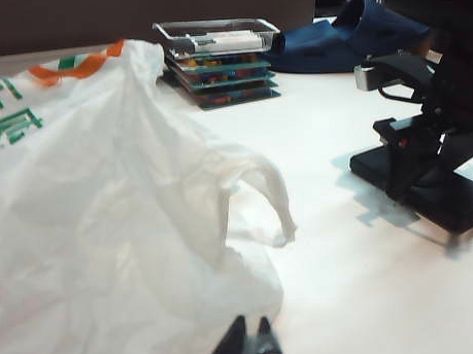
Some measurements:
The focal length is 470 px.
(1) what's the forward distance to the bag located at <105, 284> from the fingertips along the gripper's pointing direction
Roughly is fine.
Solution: Something like 5 in.
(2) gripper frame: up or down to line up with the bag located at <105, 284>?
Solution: Move down.
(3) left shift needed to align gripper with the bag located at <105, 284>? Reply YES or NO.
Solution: YES
